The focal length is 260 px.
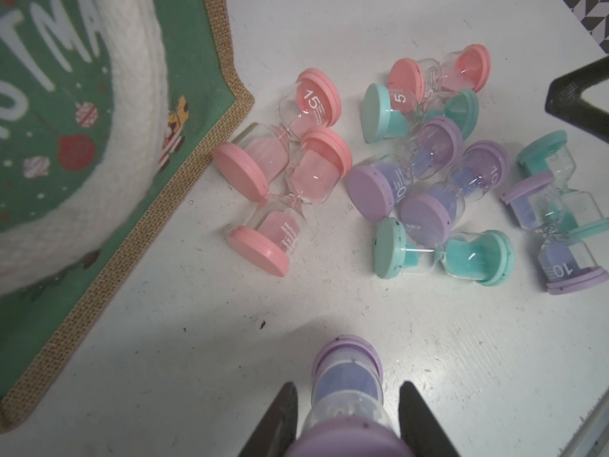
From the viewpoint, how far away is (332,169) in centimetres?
20.2

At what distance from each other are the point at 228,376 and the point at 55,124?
6.13 inches

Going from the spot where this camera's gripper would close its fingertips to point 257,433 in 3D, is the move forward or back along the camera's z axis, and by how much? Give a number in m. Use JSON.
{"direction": "back", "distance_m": 0.026}

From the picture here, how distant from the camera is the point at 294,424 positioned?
0.086 metres

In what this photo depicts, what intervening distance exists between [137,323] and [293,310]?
0.348 ft

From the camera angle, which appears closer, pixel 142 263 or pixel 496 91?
pixel 142 263

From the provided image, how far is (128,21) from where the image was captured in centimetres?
9.6

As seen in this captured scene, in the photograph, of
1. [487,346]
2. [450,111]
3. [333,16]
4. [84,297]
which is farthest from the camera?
[333,16]

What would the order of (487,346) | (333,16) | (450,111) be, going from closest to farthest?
(487,346) < (450,111) < (333,16)

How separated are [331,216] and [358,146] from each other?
77mm

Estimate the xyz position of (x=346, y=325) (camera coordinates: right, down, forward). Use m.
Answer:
(0.034, 0.070, 0.193)

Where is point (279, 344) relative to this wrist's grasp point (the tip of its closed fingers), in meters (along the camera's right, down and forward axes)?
(-0.026, 0.026, 0.093)

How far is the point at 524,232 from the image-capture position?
241mm

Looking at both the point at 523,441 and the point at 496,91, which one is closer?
the point at 523,441

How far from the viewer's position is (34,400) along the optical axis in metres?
0.158

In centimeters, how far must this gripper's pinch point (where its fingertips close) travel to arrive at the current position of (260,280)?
11.7

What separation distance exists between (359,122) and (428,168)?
82 millimetres

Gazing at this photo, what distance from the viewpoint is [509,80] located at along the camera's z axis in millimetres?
318

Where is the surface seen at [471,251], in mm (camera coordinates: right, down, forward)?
(134, 17, 193)

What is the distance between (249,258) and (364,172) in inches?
4.07

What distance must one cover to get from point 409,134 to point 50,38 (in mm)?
232

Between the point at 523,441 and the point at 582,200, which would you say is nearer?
the point at 523,441

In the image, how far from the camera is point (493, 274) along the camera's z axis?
185 mm

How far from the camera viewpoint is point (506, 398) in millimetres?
188

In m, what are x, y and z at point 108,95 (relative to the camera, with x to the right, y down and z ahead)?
(-0.077, -0.049, 0.111)

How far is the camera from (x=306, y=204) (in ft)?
0.728

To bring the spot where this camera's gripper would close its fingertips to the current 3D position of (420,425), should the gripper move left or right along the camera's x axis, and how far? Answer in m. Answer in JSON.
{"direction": "right", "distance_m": 0.022}
